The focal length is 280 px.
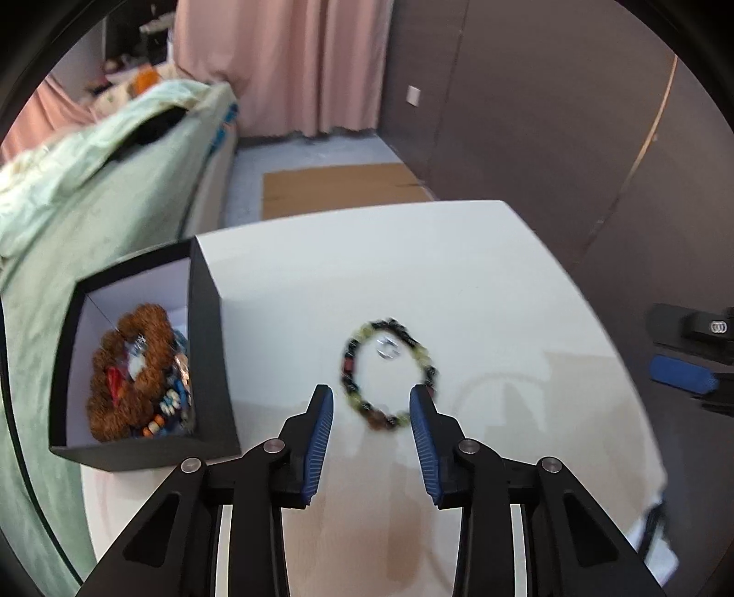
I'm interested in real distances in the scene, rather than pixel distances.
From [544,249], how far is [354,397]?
9.65 inches

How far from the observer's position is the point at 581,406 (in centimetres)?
15.8

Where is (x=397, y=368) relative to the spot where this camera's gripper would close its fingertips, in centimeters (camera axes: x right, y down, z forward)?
(1.7, -0.5, 3.9)

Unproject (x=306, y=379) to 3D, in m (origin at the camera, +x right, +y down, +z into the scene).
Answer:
(-0.037, 0.035, 0.160)

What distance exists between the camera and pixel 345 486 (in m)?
0.128

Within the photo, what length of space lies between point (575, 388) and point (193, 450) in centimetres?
24.1

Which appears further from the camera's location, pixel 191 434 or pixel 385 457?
pixel 385 457

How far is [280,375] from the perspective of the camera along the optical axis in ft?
0.525

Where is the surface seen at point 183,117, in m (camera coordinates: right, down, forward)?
(-0.476, -0.517, 0.463)

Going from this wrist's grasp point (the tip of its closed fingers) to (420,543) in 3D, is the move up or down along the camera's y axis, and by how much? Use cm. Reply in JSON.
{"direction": "down", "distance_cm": 8.2}

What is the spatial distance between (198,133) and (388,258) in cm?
67.2

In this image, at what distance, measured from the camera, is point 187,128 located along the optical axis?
0.455m

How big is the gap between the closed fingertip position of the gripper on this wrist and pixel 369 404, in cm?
2.6

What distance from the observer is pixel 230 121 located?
917 mm

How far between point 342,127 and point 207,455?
1786 mm

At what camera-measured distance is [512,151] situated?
1.986 ft

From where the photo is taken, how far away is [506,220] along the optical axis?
271mm

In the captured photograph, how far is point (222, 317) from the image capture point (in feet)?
0.581

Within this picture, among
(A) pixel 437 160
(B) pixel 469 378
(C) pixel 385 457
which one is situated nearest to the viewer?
(C) pixel 385 457

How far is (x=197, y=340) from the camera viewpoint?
0.112 meters

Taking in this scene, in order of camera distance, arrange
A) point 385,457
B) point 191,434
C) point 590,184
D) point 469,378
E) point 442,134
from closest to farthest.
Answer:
point 191,434, point 385,457, point 469,378, point 590,184, point 442,134

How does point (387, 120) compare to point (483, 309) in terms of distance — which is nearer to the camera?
point (483, 309)

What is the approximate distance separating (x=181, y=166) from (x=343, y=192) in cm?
71.4

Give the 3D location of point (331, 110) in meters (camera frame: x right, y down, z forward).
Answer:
(-0.202, -1.119, 1.203)

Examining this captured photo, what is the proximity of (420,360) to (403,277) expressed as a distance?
6.9 centimetres

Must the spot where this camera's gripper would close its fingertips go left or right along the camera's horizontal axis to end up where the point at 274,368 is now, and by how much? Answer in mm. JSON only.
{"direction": "left", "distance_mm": 57}

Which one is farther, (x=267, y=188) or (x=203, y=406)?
(x=267, y=188)
